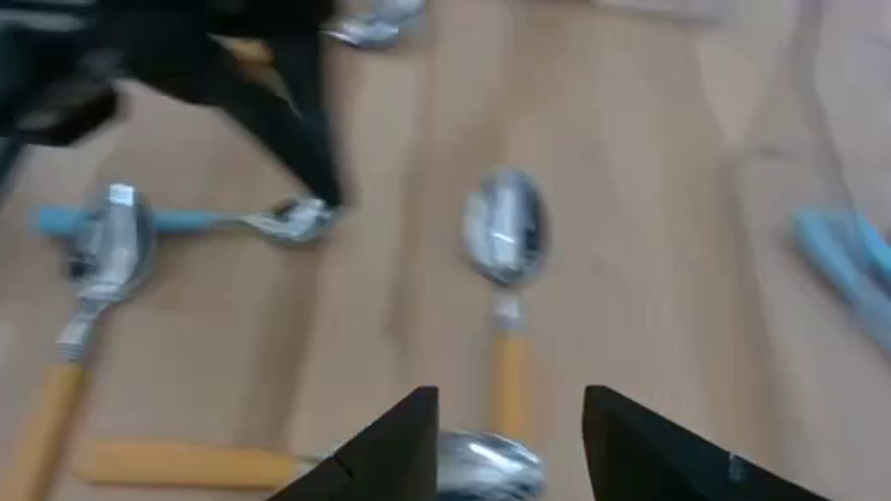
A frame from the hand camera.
Q1. Along the gripper's axis, how far is the blue handle located at (54, 220) ahead of the jaws? Answer in inches. Number only.
A1. 7.4

Q2. Along the gripper's axis, how far is the spoon located at (505, 213) ahead of the jaws? Answer in inches. Number only.
A2. 7.2

Q3. How far left or right should I steer the arm to line up with the blue handle located at (54, 220)? Answer in inches. Number only. Count right as positive.
A3. -8.8

